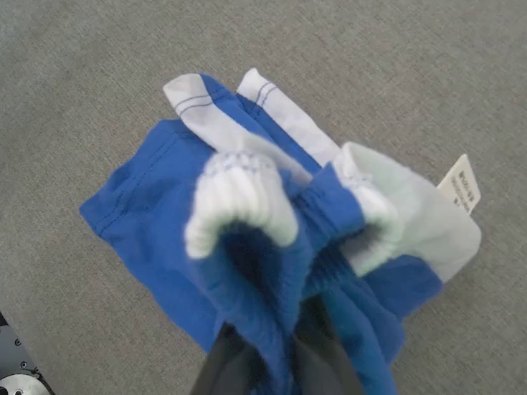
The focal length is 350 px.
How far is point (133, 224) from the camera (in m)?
0.207
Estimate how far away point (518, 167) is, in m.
0.218
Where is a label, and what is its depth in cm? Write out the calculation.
Position in the image: (459, 185)
Edges: (449, 170), (480, 194)
Span in pixels = sqrt((480 - 449)^2 + (194 - 170)^2) = 39 px
True span: about 2.4 cm
Depth = focal length * true span / span in pixels = 350 * 2.4 / 39 = 21.5 cm
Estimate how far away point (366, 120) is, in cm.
22.8
